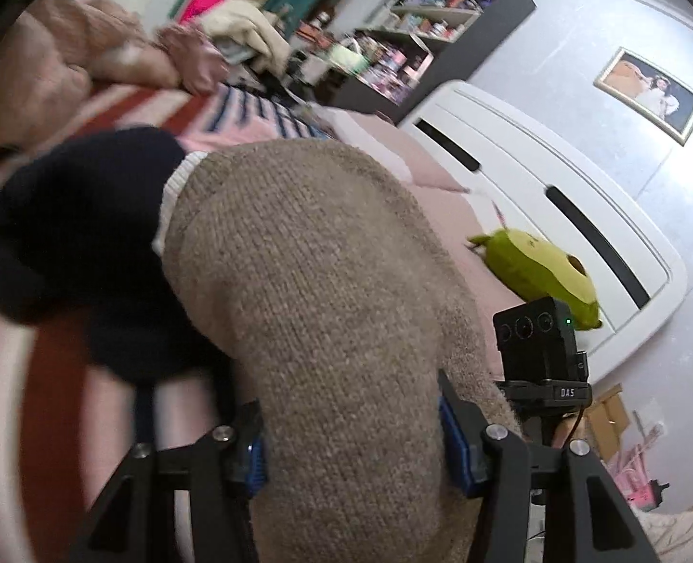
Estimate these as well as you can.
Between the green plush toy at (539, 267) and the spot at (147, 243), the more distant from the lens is the green plush toy at (539, 267).
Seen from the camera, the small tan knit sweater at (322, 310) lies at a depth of 9cm.
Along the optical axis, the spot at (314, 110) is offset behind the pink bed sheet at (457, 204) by 18cm.
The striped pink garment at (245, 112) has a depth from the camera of 84cm.
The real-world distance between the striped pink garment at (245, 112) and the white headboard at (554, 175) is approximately 110cm.
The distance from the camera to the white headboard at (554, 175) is 83cm.
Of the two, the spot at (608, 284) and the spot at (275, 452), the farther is the spot at (608, 284).
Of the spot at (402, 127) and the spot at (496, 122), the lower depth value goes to the spot at (496, 122).
